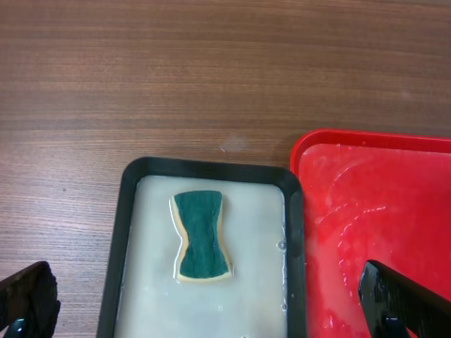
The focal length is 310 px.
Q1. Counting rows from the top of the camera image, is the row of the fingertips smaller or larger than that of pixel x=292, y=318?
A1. The row number is smaller for the fingertips.

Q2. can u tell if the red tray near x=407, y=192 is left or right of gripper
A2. Right, as far as I can tell.

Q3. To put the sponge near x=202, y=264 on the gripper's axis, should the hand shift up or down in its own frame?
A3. For pointing at the sponge near x=202, y=264, the required vertical shift in the gripper frame is down.

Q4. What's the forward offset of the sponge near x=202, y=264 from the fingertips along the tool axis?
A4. I'd say 15.5 cm.

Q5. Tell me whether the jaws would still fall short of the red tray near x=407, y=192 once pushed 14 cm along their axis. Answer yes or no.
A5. yes

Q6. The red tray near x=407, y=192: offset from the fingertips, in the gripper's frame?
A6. It's 23.6 cm right, 11.0 cm down and 24.0 cm forward.

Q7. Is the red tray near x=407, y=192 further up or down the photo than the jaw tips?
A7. The red tray near x=407, y=192 is further up in the photo.

